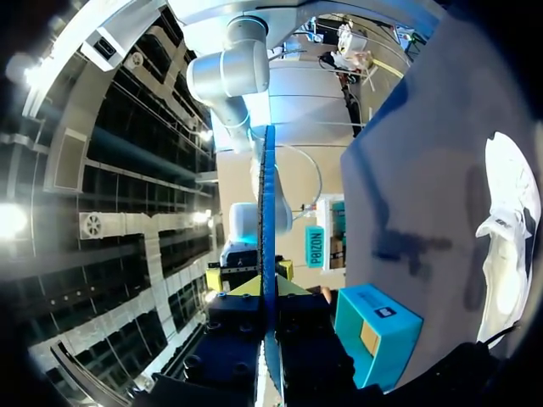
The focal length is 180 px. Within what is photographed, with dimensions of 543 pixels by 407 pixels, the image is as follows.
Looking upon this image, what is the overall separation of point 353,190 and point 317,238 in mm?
992

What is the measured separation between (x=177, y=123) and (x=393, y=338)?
280.86 inches

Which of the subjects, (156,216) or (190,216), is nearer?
(156,216)

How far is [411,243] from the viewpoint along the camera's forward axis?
14.83 inches

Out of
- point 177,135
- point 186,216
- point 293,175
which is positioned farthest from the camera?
point 186,216

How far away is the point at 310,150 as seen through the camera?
2068mm

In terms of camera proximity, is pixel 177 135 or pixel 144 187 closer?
pixel 144 187

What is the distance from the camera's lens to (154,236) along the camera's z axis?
16.150 ft

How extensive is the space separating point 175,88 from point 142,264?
6227mm

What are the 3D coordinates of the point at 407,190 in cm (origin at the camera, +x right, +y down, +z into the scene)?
(38.7, -4.9, 39.4)

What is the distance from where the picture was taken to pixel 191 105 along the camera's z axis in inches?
223.74

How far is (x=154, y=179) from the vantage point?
4969 millimetres

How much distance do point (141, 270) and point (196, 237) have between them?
300.0 centimetres

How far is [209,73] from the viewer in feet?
0.907

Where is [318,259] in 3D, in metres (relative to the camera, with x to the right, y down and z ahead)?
(0.490, 0.524, 1.710)

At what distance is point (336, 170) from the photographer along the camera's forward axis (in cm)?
206.7

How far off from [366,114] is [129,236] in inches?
238.04

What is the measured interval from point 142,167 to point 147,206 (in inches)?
50.01

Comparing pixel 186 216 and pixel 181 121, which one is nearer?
pixel 181 121

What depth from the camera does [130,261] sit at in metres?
3.897

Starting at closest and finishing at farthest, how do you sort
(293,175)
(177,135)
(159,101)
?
(293,175) → (159,101) → (177,135)

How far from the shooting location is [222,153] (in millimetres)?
2153

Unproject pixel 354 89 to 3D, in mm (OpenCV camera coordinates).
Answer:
(1196, -1682, 1929)
